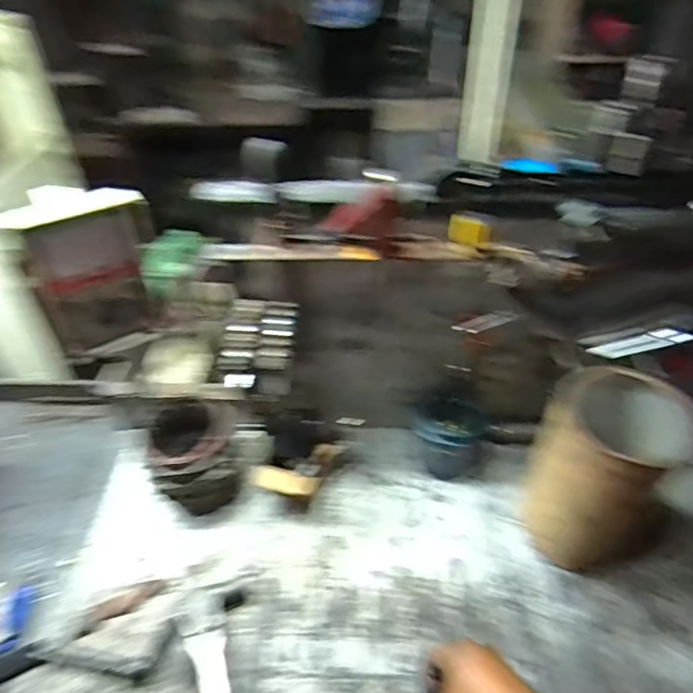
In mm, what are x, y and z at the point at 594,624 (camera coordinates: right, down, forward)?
(283, 318, 598)

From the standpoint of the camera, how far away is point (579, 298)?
68.1cm

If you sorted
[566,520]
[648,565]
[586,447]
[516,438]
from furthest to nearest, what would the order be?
[516,438] > [648,565] > [566,520] > [586,447]

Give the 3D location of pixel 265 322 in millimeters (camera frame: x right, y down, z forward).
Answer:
(-95, -29, 616)

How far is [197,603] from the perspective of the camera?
61.1 cm

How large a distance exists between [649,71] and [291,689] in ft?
2.278

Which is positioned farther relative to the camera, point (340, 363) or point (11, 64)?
point (11, 64)

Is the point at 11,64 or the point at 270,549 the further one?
the point at 11,64

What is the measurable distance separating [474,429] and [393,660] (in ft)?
1.050

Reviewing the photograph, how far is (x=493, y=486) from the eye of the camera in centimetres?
74.1

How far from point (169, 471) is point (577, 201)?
567mm

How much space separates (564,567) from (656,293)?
0.348 m

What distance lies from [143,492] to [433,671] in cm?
44.3

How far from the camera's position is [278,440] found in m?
0.722

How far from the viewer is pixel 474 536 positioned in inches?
26.88

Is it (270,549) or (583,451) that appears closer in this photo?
(583,451)

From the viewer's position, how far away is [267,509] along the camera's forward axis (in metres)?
0.725

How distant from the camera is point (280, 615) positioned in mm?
621

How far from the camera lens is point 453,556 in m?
0.671

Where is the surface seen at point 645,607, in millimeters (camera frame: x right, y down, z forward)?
(349, 305, 611)

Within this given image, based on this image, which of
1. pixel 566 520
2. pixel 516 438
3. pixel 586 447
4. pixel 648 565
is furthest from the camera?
pixel 516 438

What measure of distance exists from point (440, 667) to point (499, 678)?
0.065 meters

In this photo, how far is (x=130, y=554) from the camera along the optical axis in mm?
673
